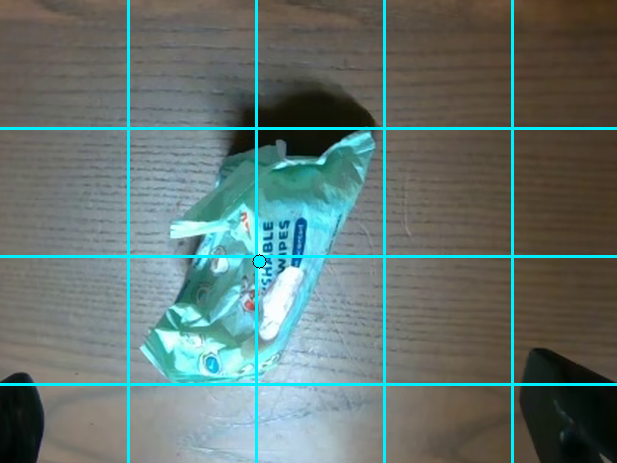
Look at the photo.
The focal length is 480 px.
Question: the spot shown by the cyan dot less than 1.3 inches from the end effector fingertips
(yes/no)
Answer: no

